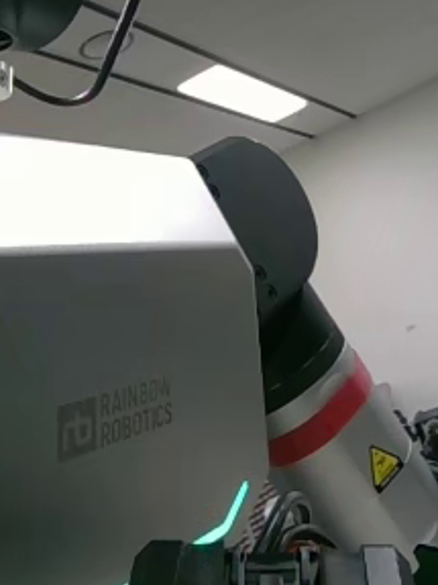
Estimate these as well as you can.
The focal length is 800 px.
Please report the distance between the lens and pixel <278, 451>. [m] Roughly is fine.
0.49 metres.

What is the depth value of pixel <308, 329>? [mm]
475 millimetres.

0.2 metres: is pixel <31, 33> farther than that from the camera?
Yes.

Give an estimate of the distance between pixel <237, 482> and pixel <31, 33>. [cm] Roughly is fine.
20 centimetres.

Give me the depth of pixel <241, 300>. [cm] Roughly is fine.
33 centimetres.

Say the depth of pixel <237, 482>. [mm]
335 millimetres.

